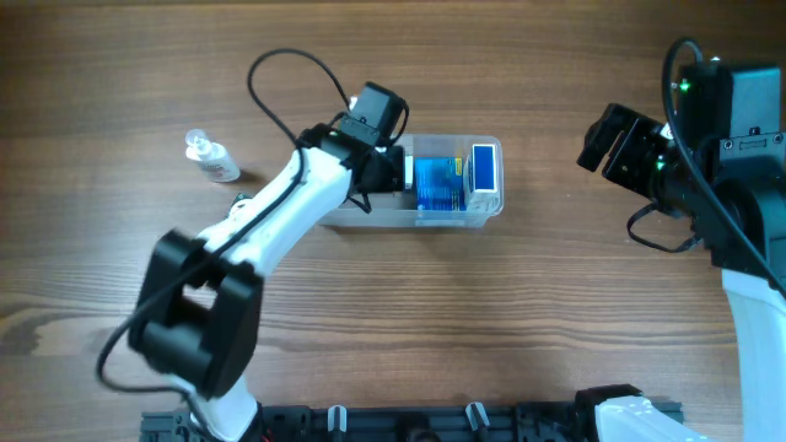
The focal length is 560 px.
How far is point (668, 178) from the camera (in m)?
0.46
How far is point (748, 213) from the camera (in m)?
0.36
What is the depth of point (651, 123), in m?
0.51
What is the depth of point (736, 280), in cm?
38.3
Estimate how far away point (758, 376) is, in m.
0.39
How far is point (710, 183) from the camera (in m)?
0.40
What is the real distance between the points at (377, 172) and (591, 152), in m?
0.28
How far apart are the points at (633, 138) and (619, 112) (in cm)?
3.0
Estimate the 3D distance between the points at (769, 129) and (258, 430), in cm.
62.6
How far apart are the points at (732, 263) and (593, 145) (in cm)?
19.2
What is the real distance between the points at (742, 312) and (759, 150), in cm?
11.5
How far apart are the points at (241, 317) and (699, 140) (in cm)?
37.4
